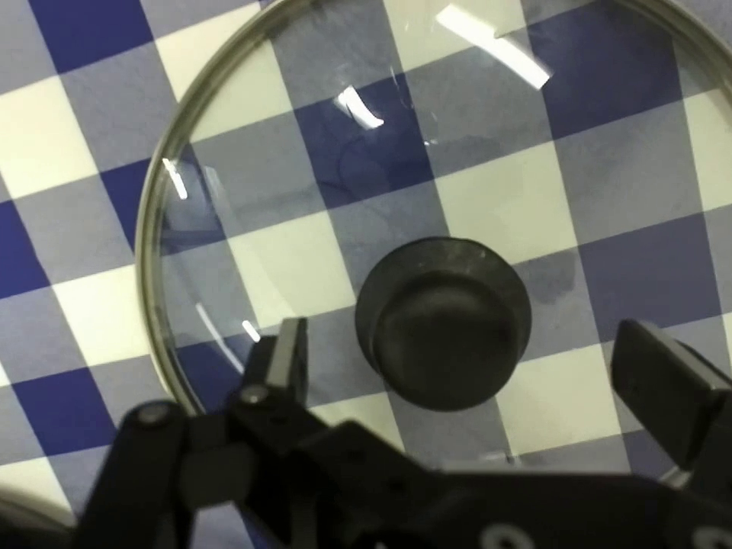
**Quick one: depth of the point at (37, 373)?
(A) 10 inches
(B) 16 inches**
(A)

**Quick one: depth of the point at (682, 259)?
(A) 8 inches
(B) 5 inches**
(A)

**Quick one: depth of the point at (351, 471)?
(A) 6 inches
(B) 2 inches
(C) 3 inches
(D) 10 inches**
(C)

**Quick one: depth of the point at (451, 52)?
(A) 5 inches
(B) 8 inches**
(B)

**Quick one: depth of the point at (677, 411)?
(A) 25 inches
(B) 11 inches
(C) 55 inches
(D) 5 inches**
(D)

